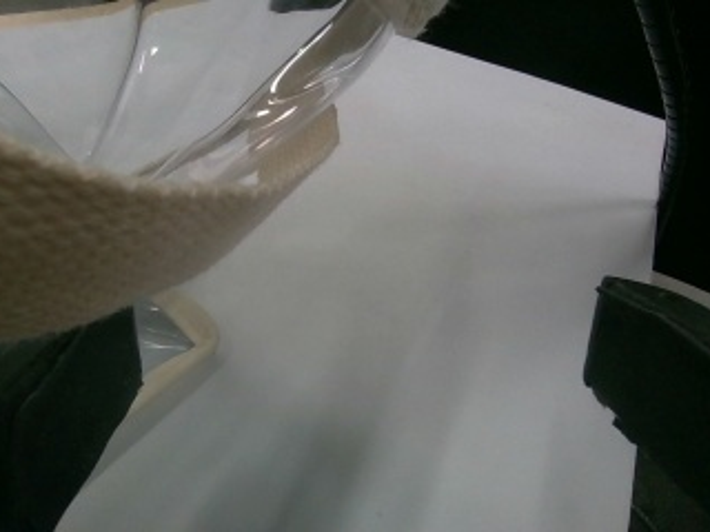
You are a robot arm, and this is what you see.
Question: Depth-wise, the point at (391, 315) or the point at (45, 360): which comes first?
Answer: The point at (45, 360)

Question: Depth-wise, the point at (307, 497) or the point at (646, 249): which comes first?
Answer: The point at (307, 497)

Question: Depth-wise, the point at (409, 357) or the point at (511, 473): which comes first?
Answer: The point at (511, 473)

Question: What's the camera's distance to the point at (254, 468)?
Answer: 146 mm

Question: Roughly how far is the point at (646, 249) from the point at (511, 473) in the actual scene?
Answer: 208 mm

